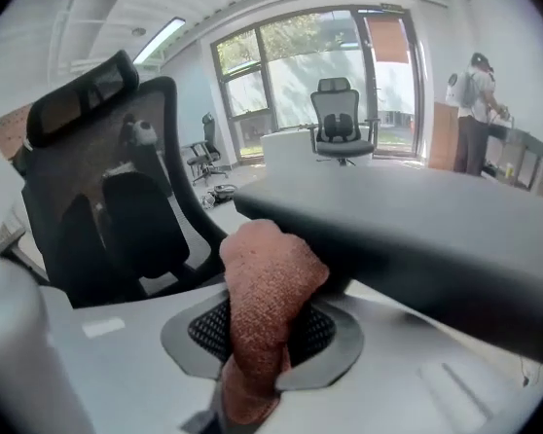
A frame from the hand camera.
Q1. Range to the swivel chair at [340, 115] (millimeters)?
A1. 1299 millimeters

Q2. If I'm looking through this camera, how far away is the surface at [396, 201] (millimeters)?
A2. 52 millimeters

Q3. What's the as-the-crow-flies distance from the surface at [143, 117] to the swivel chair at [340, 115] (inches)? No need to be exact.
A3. 68 inches

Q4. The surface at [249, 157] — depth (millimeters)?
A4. 2827 millimeters

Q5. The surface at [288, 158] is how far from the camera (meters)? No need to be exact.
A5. 1.91 meters

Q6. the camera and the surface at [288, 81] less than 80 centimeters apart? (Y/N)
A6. N

